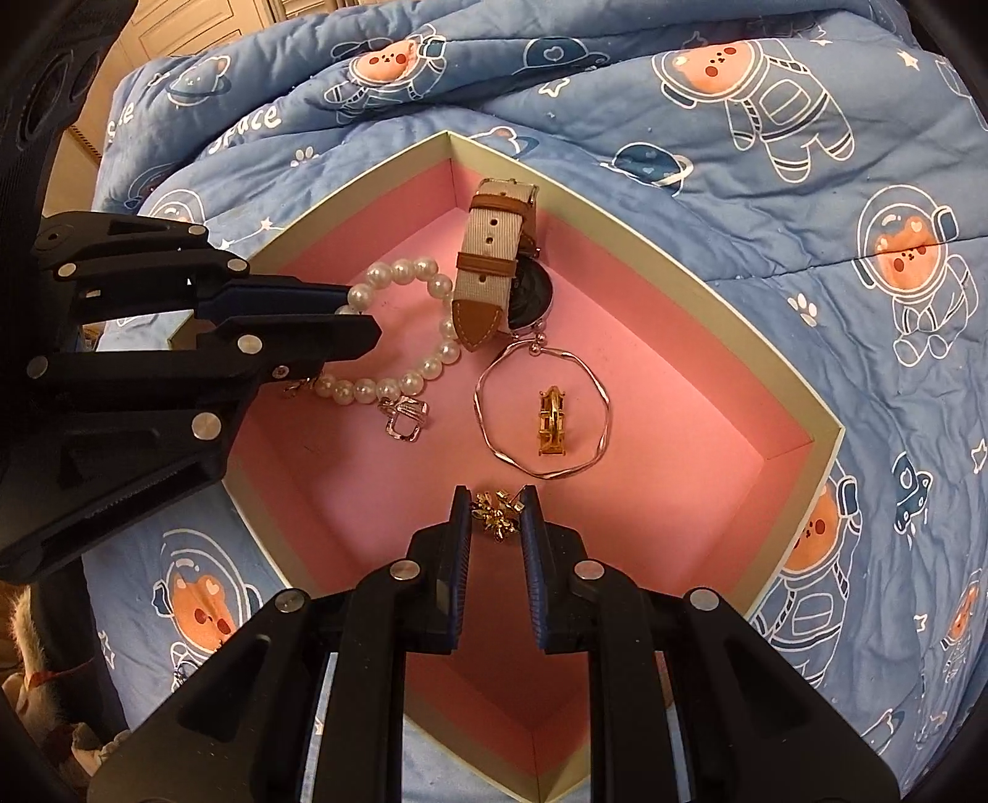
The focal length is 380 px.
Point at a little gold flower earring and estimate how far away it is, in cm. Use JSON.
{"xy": [498, 517], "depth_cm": 12.6}
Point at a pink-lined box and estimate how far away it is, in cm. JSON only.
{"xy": [796, 395], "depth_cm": 9.7}
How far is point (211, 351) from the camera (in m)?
0.07
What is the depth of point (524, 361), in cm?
14.8
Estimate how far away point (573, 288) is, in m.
0.16
